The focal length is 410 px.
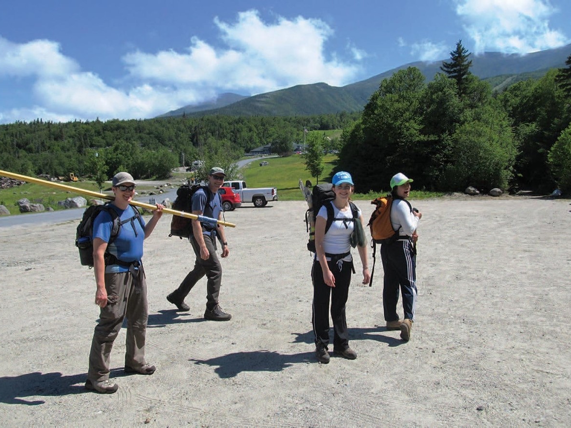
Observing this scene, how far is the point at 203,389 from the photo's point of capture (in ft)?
13.2

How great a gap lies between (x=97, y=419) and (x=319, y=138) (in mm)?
54158

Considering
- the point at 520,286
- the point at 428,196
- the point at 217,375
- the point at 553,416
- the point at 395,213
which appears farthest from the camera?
the point at 428,196

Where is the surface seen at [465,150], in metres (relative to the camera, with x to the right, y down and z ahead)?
(15.83, -5.62, 36.09)

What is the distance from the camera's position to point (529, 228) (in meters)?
14.4

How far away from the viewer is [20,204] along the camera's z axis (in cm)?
3297

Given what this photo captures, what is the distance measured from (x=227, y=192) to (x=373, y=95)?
32704 mm

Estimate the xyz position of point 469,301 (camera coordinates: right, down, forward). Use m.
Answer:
(2.97, 1.41, 6.63)

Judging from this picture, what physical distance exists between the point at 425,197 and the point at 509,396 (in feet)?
95.0

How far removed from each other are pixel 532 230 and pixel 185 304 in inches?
495

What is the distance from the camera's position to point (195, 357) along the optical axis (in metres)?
4.74

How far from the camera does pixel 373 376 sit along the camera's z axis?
4207 mm

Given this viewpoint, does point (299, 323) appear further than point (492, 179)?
No

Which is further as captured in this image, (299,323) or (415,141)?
(415,141)

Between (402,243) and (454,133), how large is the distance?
136 feet

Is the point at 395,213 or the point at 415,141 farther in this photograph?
the point at 415,141

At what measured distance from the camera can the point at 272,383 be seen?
4109mm

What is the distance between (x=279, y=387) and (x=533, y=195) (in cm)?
3549

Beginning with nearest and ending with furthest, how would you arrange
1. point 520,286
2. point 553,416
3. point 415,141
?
point 553,416 < point 520,286 < point 415,141

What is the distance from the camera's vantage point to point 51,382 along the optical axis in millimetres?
4145

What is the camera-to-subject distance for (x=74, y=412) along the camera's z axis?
11.8 ft

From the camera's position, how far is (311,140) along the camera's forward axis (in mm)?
55281

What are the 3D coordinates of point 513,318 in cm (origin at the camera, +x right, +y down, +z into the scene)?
(320, 147, 576)
